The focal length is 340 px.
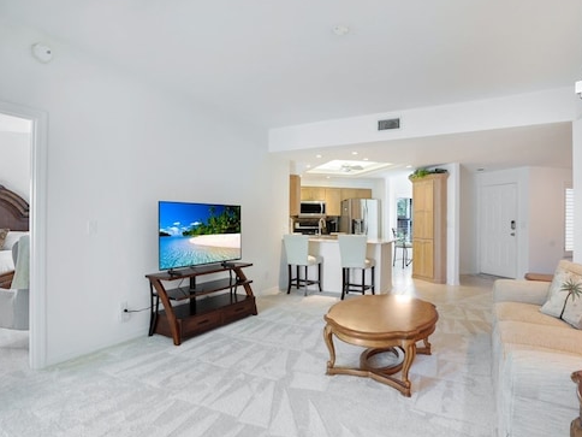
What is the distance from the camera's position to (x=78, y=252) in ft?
9.33

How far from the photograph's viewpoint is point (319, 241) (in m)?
5.67

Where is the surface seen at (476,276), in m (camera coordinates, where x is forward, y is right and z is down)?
(7.25, 3.94, 1.24)

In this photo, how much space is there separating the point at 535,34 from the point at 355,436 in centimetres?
306

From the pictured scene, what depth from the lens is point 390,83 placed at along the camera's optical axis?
138 inches

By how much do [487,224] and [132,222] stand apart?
23.5ft

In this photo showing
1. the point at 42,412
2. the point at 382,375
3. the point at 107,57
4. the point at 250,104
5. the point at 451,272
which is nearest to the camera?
the point at 42,412

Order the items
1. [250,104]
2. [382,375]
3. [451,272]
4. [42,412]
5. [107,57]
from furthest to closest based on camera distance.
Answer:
[451,272], [250,104], [107,57], [382,375], [42,412]

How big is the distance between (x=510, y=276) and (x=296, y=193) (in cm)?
459

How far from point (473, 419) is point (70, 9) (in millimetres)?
3706

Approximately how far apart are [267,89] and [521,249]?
593cm

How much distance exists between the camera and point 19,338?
3.28 m

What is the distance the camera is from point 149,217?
349 cm

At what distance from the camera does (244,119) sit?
4.77 metres

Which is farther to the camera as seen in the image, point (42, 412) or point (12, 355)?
point (12, 355)

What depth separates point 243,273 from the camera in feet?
14.7

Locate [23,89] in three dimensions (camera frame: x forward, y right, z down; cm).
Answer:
(251, -204, -98)

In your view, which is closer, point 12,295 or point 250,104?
point 12,295

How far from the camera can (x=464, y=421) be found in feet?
6.53

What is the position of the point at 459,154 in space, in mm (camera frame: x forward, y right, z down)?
(5487, 2697, -1016)

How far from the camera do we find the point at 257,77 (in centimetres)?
337

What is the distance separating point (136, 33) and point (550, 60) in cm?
345
